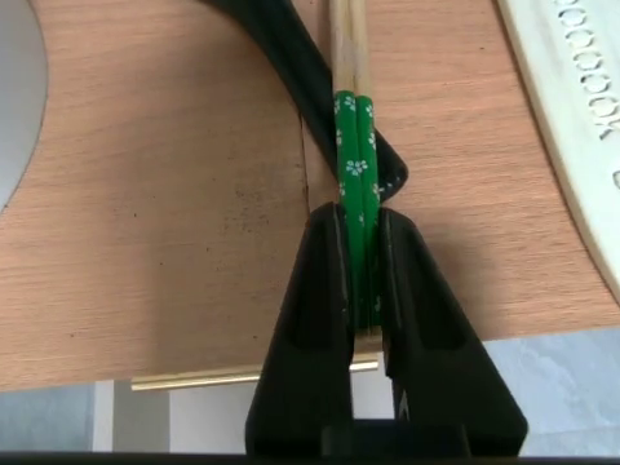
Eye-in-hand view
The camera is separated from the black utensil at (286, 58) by 15.3 cm.
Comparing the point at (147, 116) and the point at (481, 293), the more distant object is the point at (147, 116).
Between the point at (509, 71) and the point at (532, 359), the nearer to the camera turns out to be the point at (509, 71).
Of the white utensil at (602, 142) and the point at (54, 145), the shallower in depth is the white utensil at (602, 142).
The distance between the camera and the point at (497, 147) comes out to 15.6 cm.
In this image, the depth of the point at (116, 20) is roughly 17.6 cm.
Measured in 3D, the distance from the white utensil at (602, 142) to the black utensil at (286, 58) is 11.5 cm.
